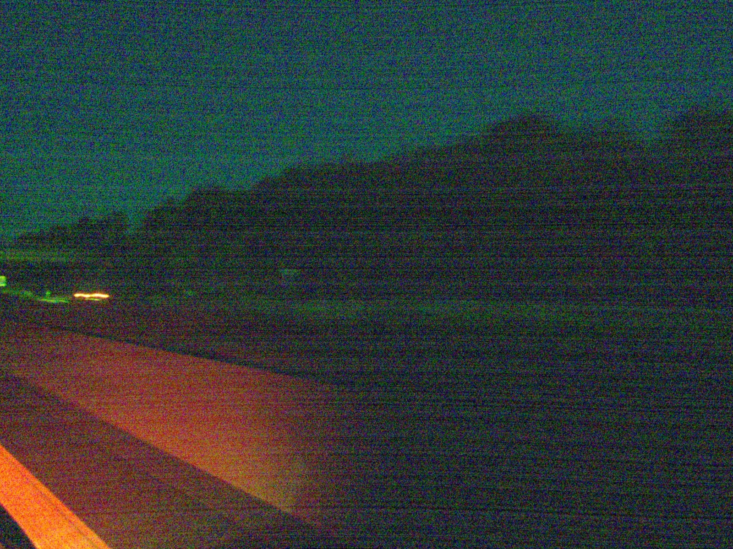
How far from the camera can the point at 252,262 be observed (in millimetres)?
44086

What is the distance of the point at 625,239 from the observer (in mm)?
24439

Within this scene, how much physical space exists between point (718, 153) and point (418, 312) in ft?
89.4

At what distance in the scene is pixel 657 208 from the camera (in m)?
25.0

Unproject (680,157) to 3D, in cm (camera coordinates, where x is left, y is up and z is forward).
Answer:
(-1670, 607, 2511)

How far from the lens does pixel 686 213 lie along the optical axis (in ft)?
78.8

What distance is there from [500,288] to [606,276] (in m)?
5.72

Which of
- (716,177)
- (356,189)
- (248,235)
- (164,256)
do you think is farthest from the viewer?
(164,256)

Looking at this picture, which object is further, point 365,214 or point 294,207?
point 294,207

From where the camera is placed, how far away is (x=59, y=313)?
7053mm

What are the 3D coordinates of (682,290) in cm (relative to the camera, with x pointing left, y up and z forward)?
(-1541, -74, 2304)

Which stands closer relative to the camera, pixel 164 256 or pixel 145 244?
pixel 164 256

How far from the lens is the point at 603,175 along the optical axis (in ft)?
93.0

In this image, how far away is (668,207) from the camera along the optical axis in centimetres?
2418

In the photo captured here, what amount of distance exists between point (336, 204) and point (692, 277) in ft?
89.4

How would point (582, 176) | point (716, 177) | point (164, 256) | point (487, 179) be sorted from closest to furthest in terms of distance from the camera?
point (716, 177)
point (582, 176)
point (487, 179)
point (164, 256)

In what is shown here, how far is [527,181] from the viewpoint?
94.6 feet

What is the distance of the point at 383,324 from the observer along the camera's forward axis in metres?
5.00

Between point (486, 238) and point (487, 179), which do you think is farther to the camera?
point (487, 179)

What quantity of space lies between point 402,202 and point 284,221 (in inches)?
558

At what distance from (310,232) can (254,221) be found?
12.2m

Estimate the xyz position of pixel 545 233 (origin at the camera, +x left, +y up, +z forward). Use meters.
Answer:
(-10.60, 2.39, 27.66)

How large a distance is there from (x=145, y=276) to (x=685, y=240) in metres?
51.9
